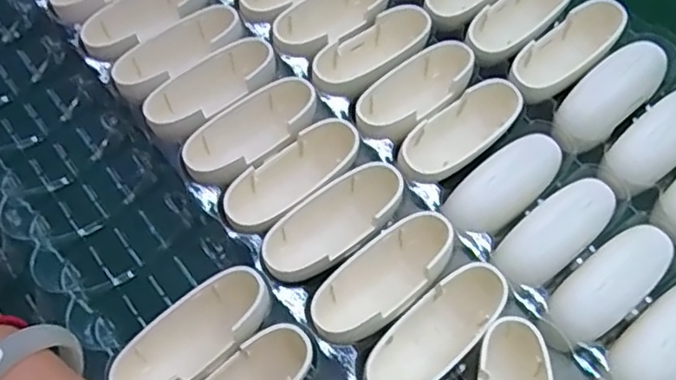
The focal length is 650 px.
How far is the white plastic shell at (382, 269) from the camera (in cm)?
27.5
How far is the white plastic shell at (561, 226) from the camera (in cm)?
28.0
